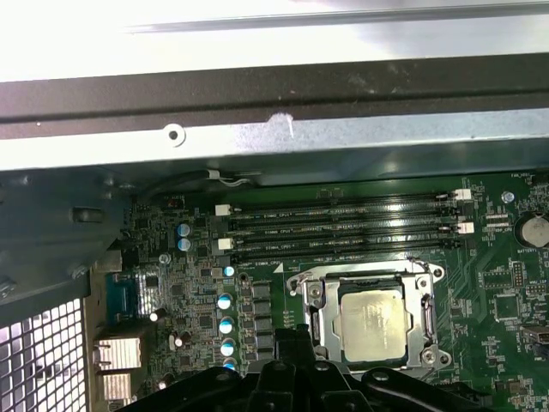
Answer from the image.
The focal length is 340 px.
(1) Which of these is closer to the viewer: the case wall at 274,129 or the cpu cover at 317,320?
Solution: The case wall
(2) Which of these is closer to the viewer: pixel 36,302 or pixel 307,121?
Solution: Pixel 307,121
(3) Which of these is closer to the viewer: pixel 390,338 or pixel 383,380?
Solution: Pixel 383,380
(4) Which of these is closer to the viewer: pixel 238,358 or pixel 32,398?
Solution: Pixel 32,398
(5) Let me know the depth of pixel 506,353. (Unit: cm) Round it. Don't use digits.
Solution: Twenty-two centimetres
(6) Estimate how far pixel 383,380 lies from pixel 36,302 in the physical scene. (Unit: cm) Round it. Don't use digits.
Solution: Fourteen centimetres
